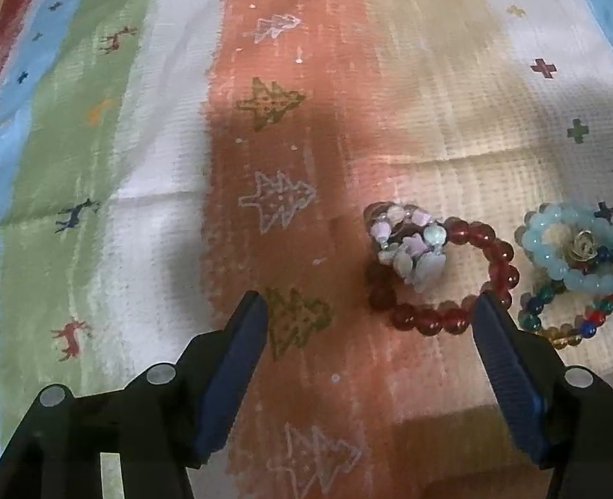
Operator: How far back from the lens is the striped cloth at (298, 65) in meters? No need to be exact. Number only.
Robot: 0.24
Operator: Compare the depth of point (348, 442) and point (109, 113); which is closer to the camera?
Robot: point (348, 442)
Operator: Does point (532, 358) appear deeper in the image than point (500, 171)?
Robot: No
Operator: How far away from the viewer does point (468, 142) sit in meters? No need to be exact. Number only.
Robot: 0.21
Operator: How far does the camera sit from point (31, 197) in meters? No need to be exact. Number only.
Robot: 0.24
